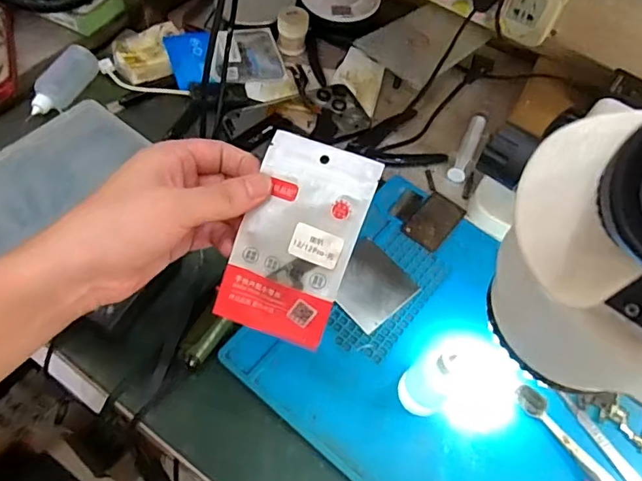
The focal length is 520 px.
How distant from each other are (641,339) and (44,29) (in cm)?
58.7

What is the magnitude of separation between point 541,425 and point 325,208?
0.793ft

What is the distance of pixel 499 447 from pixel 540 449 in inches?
1.19

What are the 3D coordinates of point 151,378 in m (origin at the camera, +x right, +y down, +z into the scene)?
(-0.125, 0.102, 0.377)

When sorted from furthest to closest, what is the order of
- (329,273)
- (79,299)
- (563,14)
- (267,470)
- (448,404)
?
(563,14) > (448,404) > (267,470) > (329,273) > (79,299)

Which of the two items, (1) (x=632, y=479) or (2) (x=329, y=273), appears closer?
(2) (x=329, y=273)

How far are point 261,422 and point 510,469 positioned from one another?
182 millimetres

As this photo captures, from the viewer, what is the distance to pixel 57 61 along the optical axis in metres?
0.496

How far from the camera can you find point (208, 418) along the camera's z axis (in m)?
0.370

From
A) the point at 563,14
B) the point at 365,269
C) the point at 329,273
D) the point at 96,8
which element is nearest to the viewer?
the point at 329,273

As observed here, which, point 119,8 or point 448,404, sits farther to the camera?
point 119,8

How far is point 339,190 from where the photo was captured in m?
0.302

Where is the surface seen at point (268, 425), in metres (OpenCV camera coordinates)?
(-0.038, 0.133, 0.373)

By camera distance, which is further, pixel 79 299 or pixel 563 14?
pixel 563 14

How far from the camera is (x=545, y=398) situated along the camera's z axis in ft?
1.297

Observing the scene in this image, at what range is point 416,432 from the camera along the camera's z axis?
0.386 metres

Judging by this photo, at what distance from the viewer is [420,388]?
379mm

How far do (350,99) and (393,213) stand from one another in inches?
5.83

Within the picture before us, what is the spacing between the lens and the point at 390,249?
0.463 metres

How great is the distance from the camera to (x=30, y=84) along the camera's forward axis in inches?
18.94

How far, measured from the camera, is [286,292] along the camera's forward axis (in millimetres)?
314

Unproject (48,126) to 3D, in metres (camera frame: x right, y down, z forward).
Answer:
(-0.255, -0.106, 0.473)

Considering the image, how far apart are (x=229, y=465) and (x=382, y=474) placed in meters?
0.107
